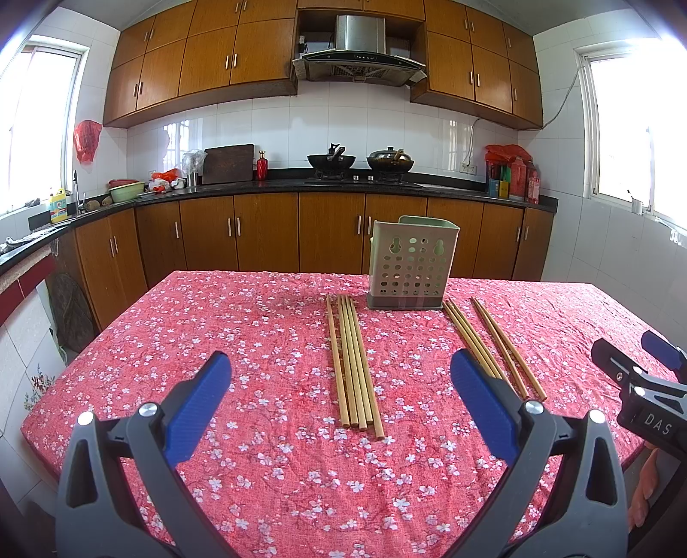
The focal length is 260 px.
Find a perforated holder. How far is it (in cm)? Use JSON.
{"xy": [408, 268], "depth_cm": 38.2}
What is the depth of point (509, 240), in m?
1.543
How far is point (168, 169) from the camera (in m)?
1.672
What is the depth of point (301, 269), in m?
1.527
